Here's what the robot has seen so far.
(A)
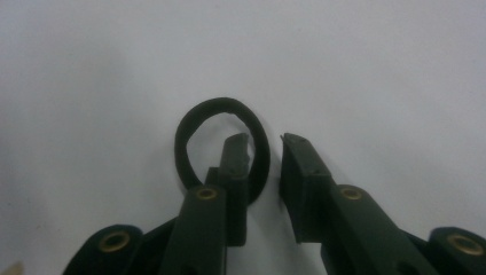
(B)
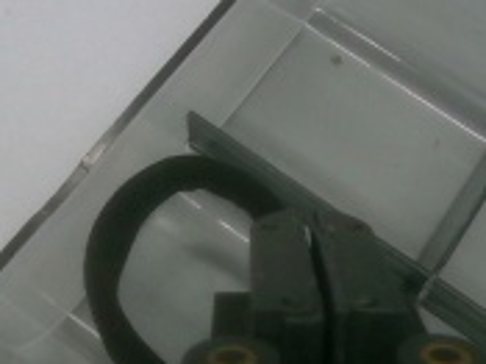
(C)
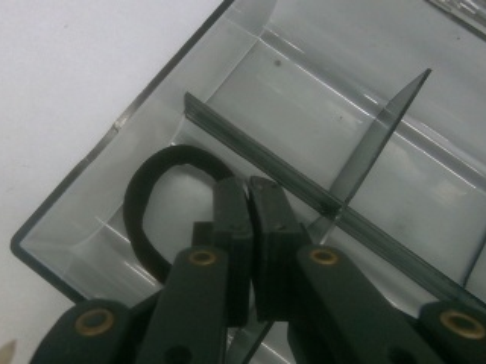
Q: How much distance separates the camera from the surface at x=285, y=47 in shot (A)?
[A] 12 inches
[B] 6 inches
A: B
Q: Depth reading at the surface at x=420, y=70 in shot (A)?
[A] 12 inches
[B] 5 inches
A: B
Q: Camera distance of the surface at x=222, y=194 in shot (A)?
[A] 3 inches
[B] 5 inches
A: A
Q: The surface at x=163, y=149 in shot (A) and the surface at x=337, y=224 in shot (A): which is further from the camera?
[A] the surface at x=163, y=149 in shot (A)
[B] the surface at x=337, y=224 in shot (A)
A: A
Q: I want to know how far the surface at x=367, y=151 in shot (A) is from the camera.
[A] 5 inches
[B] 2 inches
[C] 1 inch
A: A
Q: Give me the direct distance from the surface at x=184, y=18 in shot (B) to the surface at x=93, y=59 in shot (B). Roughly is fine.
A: 1 inch
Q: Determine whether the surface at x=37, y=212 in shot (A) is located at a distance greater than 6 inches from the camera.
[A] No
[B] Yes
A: A
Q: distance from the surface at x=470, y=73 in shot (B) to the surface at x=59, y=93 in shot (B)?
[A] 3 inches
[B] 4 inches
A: B
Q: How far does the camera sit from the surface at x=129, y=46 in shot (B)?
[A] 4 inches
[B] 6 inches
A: B
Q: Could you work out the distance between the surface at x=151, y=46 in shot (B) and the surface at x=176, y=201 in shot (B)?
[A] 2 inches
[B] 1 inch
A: A
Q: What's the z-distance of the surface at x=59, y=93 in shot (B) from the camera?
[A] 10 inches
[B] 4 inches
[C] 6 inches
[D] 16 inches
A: C
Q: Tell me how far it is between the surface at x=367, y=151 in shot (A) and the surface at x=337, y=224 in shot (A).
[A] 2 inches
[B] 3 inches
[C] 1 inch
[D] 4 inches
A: B
